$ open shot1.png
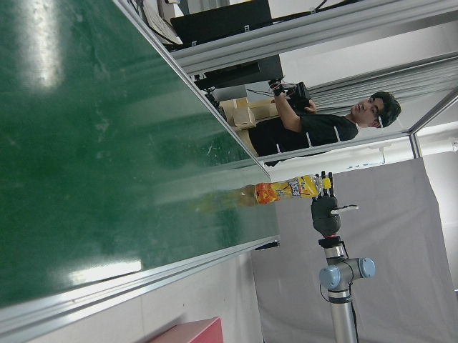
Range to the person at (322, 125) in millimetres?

About 1843 mm.

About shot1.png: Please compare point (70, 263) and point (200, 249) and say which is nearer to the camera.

Point (70, 263).

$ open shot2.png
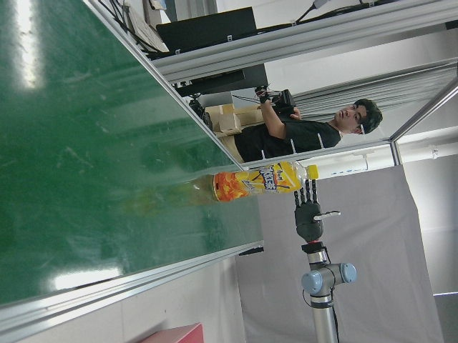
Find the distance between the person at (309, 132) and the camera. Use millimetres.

About 1878 mm.

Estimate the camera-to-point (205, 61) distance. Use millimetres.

About 686 mm.

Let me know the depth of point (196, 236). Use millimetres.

About 513 mm.

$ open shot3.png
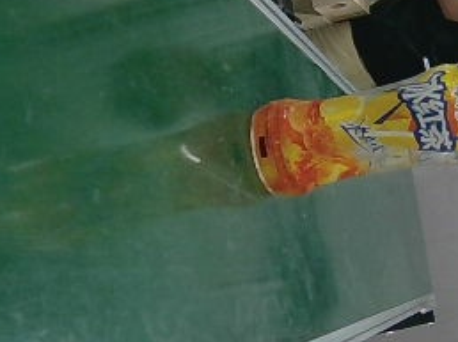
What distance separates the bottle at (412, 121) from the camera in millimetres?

About 531 mm.

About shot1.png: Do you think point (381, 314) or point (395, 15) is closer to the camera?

Point (395, 15).

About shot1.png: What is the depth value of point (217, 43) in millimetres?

About 664 mm.

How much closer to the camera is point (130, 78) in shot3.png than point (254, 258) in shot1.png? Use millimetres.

1339 mm.

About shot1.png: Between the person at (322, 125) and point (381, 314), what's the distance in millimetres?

About 993 mm.

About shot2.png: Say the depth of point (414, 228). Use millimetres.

About 1597 mm.

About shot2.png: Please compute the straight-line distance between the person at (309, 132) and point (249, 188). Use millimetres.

About 1250 mm.

